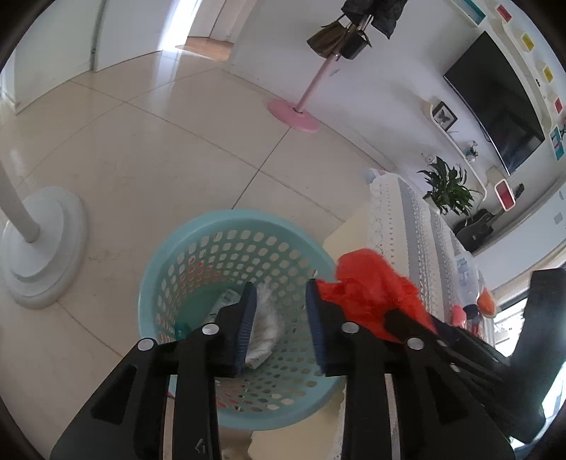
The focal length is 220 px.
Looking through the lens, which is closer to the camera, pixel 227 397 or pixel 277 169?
pixel 227 397

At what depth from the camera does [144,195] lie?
0.570 m

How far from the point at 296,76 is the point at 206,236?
1.509 meters

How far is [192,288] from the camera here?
0.363 meters

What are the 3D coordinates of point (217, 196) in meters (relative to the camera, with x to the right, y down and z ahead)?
(-0.219, -0.125, 0.699)

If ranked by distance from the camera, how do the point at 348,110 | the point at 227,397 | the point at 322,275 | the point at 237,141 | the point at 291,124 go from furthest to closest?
the point at 348,110 > the point at 291,124 > the point at 237,141 > the point at 322,275 > the point at 227,397

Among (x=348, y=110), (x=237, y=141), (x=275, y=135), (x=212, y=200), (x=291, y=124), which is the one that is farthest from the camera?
(x=348, y=110)

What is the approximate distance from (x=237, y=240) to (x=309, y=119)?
127.1 centimetres

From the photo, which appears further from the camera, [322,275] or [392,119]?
[392,119]

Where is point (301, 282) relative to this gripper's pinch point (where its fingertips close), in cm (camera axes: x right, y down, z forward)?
(2.9, 4.4, 21.6)

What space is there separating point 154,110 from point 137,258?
2.440 feet

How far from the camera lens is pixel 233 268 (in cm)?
37.8

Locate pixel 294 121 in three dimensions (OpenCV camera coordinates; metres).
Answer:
(0.069, -0.679, 1.205)

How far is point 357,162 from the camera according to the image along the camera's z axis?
136.0 centimetres

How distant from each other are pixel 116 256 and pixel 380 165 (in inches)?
69.36

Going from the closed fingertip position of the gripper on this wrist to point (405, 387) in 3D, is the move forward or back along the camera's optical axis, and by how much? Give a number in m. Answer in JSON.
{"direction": "back", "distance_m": 0.077}

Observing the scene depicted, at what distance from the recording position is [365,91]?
1213 mm

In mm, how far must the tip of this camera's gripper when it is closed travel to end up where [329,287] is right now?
41

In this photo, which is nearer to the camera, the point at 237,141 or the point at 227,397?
the point at 227,397

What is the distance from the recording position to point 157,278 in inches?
7.64

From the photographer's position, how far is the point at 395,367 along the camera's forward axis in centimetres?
6.5

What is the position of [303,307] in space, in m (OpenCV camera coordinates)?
(0.034, 0.121, 0.342)

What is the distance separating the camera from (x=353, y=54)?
864mm

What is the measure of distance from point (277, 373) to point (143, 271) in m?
0.405

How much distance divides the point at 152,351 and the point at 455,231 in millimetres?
2394

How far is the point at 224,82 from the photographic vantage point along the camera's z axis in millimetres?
1201

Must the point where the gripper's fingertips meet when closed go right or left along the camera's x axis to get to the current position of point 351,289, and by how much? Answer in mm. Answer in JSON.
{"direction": "right", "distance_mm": 49}
